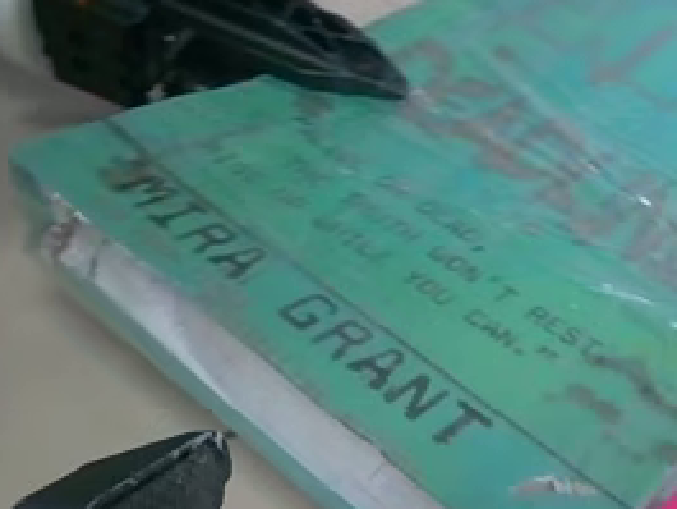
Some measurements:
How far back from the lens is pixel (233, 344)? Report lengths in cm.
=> 22.8 cm.
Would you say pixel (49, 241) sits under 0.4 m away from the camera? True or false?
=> True.
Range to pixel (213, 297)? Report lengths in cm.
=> 23.5 cm.
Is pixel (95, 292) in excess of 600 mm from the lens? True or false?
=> False.
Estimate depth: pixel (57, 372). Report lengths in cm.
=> 28.3 cm.
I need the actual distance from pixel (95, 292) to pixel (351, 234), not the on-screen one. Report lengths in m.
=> 0.063 m.
